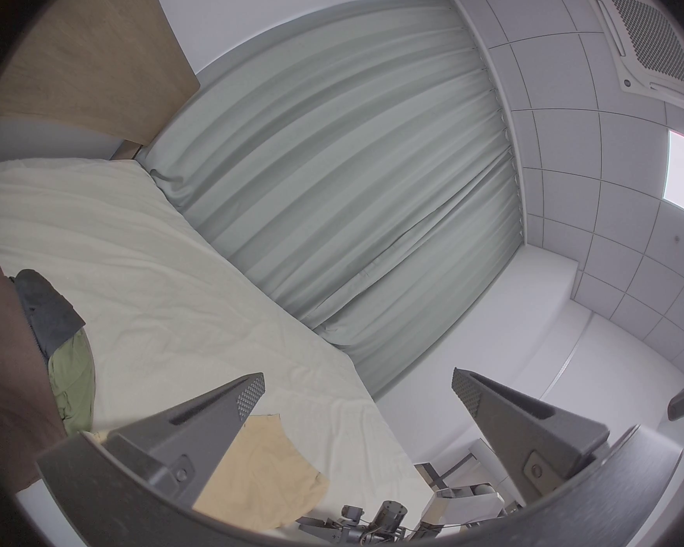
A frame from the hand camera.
> How far does the surface at x=278, y=336 lie from the point of view of this shot?
92.2 cm
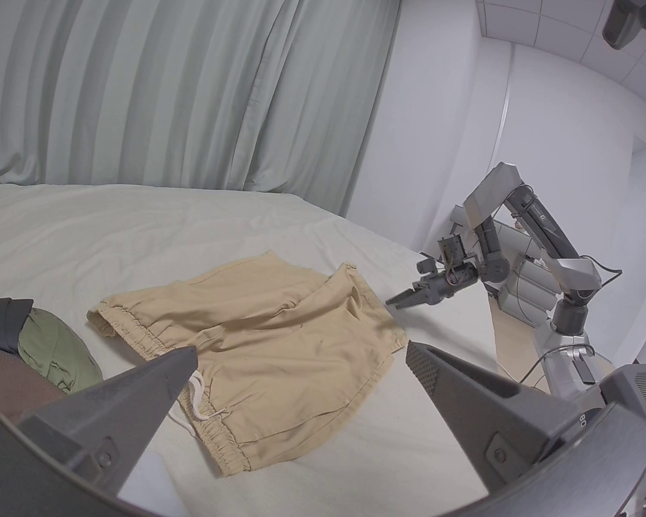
> How far does the surface at x=303, y=45 lie from the point of view of this shot?
106.4 cm
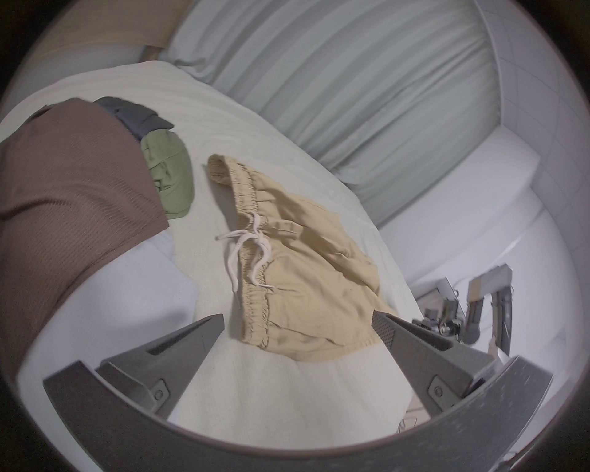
> How far does the surface at x=415, y=135 lie from the point of view of this shot?
109.4 cm
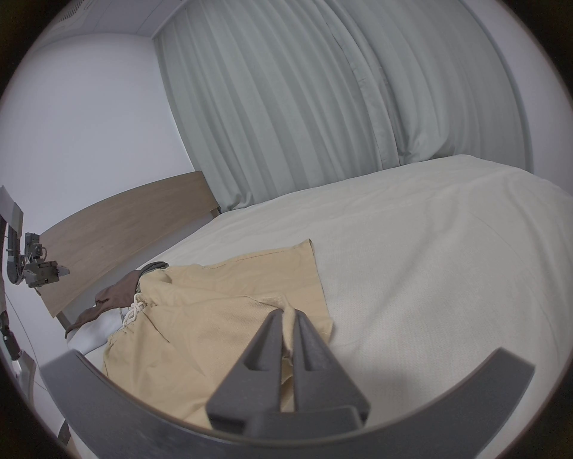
> How far does the surface at x=279, y=274 lie from the point of view of this shot?
23.1 cm
